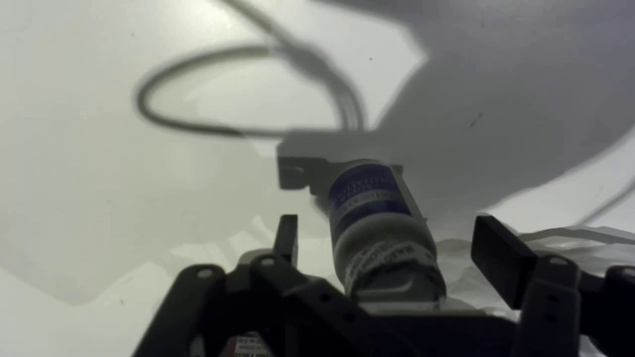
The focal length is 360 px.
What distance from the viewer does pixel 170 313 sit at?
9.3 centimetres

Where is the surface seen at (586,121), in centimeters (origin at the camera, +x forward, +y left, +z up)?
(19.9, -14.6, 3.3)

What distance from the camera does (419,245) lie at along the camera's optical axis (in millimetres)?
155

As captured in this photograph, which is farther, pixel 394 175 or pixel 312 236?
pixel 312 236

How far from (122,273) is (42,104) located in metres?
0.114

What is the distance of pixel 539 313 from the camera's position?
87 millimetres

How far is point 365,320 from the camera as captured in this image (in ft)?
0.279

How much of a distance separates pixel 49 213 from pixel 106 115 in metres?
0.077

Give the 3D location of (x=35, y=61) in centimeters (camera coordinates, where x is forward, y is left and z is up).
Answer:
(17.6, 13.7, 5.8)

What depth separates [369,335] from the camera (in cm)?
7.8

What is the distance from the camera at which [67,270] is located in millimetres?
236

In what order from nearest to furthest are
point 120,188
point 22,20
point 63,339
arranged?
1. point 22,20
2. point 120,188
3. point 63,339

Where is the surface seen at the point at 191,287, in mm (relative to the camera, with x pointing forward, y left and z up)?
(103, 36, -30)

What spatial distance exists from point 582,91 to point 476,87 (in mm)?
57

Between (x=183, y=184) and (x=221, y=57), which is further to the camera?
(x=183, y=184)

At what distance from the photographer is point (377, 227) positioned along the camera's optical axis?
16.0cm

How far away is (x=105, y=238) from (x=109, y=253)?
0.012 m

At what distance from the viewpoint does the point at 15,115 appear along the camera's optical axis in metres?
0.188

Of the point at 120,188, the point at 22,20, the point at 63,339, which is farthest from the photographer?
the point at 63,339

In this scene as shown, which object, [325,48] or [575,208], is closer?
[325,48]

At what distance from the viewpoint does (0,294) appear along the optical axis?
24.3 cm

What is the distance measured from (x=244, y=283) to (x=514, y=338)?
0.075 metres

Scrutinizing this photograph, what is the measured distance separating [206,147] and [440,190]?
137 millimetres
